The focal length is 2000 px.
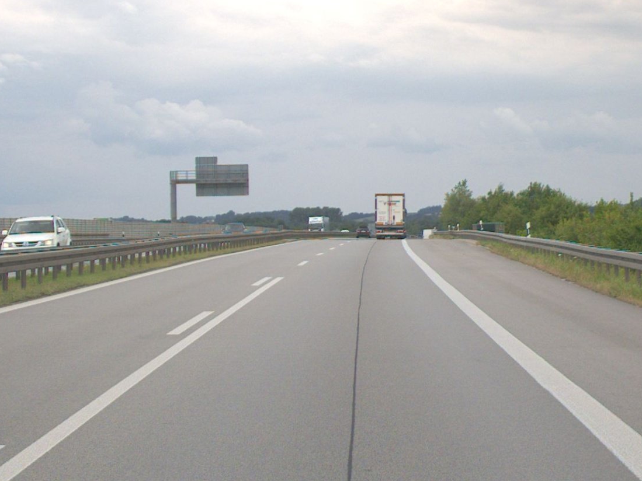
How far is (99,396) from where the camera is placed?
16338mm

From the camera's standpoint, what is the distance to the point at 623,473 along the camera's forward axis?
1160cm

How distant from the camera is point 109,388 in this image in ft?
55.7

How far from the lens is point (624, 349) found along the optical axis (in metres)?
22.4

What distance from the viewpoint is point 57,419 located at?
14536 mm

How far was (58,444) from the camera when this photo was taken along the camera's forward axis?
13126 millimetres

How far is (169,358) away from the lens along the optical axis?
809 inches

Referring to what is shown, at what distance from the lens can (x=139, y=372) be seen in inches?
733

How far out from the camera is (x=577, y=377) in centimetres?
1860
